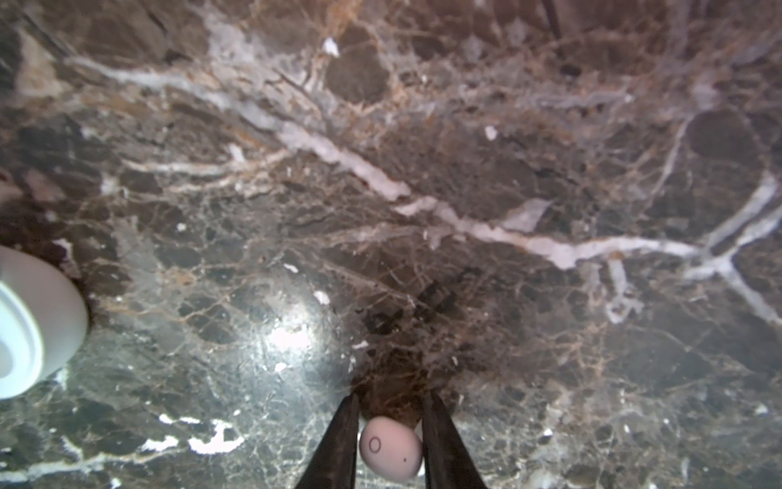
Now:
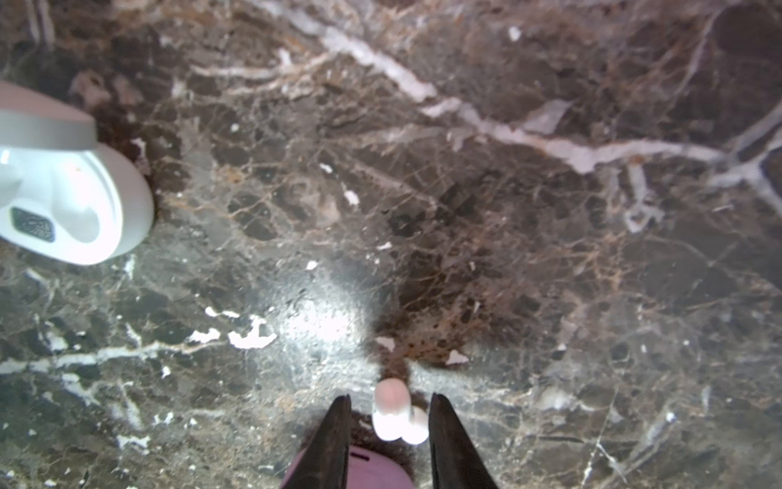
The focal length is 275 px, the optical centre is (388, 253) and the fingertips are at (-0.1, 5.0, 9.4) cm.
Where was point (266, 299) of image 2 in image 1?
[230, 403]
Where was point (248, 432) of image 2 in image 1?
out of view
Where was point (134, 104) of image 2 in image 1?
[54, 201]
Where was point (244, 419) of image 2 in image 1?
out of view
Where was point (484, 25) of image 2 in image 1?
[458, 124]
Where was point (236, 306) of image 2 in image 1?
[195, 412]
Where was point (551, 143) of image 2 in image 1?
[531, 240]
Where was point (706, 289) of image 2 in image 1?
[683, 372]
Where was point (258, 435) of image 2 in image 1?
out of view
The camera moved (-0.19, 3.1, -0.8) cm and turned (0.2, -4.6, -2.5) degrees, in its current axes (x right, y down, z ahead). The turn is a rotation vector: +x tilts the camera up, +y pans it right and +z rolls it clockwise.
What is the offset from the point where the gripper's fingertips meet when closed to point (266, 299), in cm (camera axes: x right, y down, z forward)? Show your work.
Same point in image 1: (230, 403)
Lens distortion: small
With the camera's turn undone = (230, 403) rotated by (-0.2, 4.6, 2.5) degrees = (252, 392)
Parallax in y = 392 - 299 = 93 px
Pixels from centre = 392 - 253 = 139 px
Depth = (focal length × move down - pixels from centre × move ahead) / parallax = (275 × 3.1 - 139 × (-0.8)) / 93 = (852.5 - (-111.2)) / 93 = 963.7 / 93 = 10.4 cm
Right of the camera = (x - centre x) × depth / focal length = (266 - 388) × 10.4 / 275 = -4.6 cm
Down from the camera = (y - centre y) × depth / focal length = (299 - 253) × 10.4 / 275 = 1.7 cm
Offset = (right, down, depth) - fingertips = (-4.6, 1.7, 10.4) - (-0.1, 5.0, 9.4) = (-4.5, -3.3, 1.0) cm
Is that point where the fingertips would close? no
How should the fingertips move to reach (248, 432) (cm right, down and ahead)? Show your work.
Same point in image 1: out of view, so can't triangulate
Depth ≈ 13.0 cm
Right of the camera ≈ -6.6 cm
Down from the camera ≈ 7.9 cm
Offset = (right, down, depth) - fingertips = (-6.6, 7.9, 13.0) - (-0.1, 5.0, 9.4) = (-6.5, 2.9, 3.6) cm
Is that point where the fingertips would close? no
